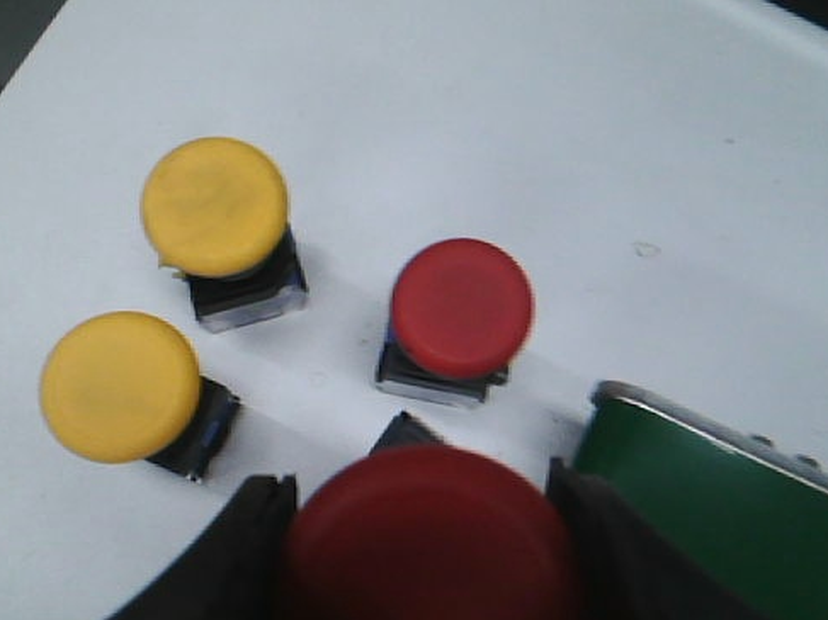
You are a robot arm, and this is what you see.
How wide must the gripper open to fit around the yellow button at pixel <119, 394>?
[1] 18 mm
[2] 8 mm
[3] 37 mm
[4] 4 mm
[3]
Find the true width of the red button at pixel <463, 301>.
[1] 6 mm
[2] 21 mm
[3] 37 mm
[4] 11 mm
[3]
